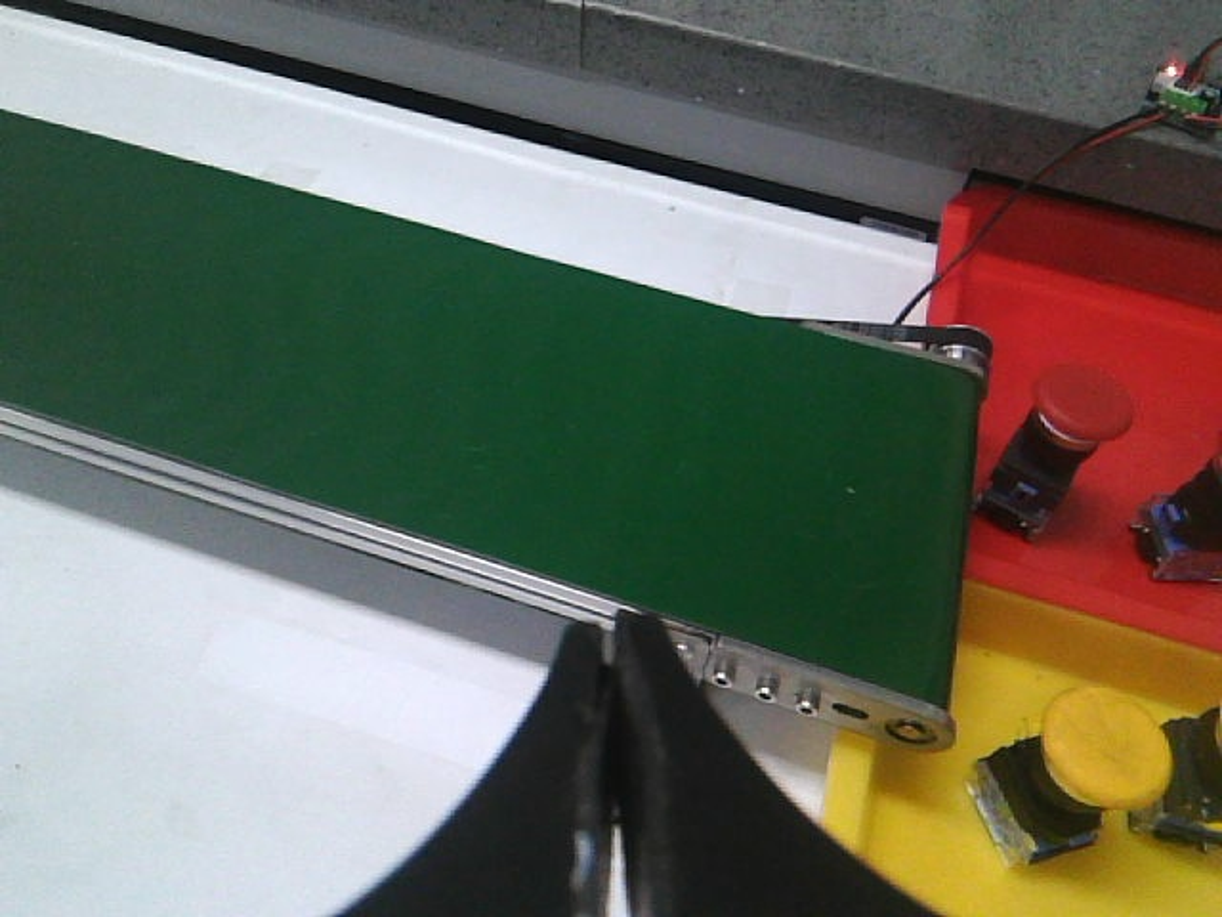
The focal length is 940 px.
Input: For my lab report, what is the width of the red button seen at <1083, 402>? (Unit: meters)
Output: I'd put it at 0.036 metres.
Input: In this image, is the large-looking yellow round button seen at <1104, 746> narrower than 0.08 metres? Return a boolean.
Output: true
Input: Is the large-looking yellow round button seen at <1104, 746> or is the red button seen at <1083, 402> the farther one from the camera?
Output: The red button sits farther back.
Input: Is the yellow tray seen at <898, 807> farther from the camera than the red tray seen at <1114, 291>, or is it the other way around?
Output: My answer is the red tray.
